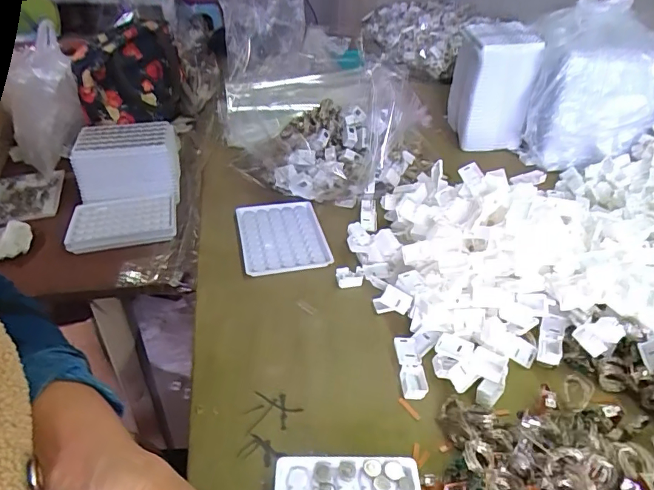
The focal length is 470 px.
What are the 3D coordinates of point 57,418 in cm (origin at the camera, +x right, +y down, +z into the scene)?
(-16.8, 10.8, 29.1)

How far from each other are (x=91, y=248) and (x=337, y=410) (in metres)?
0.38

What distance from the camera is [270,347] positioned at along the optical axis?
1.368 feet

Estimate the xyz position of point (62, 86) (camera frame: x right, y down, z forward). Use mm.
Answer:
(-397, -238, 702)

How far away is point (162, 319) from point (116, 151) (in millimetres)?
655

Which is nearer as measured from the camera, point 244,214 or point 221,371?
point 221,371

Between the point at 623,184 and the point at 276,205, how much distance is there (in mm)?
436

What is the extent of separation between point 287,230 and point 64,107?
46.2cm

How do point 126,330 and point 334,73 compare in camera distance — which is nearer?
point 126,330

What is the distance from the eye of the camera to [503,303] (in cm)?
41.3

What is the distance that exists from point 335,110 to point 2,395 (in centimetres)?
49.0

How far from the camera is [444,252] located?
44.5 centimetres

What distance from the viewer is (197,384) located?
1.250 feet

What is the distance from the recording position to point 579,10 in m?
0.63

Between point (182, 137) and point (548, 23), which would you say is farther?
point (182, 137)

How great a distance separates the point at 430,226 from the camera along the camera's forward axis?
0.47 meters

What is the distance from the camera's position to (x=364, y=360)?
405 millimetres

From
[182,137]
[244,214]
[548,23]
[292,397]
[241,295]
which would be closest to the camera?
[292,397]

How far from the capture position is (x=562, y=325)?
0.42 metres

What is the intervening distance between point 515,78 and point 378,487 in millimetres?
558

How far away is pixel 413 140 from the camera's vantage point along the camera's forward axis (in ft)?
2.11

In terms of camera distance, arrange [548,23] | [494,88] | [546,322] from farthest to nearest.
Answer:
[548,23] > [494,88] > [546,322]

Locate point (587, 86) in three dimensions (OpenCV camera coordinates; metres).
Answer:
(0.337, -0.205, 0.605)
